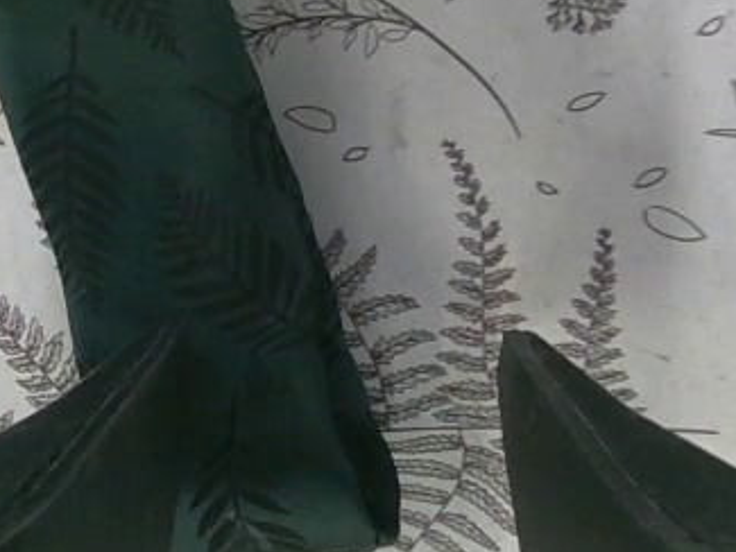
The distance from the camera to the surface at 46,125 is 6.4 in.
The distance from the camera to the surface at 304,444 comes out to 6.4 in.
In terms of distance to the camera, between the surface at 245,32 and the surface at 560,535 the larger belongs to the surface at 245,32.
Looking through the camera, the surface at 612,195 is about 6.0 in away.
